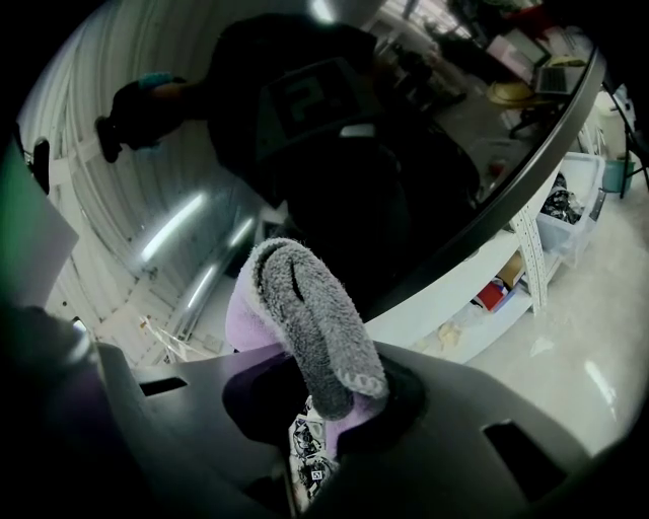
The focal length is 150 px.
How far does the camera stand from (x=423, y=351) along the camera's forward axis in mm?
811

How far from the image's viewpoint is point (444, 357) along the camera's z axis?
68.3 cm

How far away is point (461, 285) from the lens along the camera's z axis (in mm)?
437
